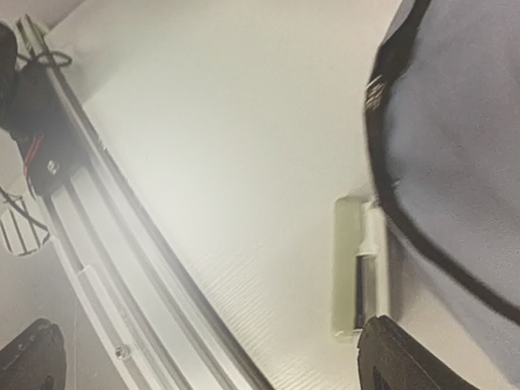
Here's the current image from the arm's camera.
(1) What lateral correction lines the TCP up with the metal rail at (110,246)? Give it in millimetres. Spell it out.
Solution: Left: ninety-six millimetres
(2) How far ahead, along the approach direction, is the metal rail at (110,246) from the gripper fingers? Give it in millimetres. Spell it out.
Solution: Two hundred one millimetres
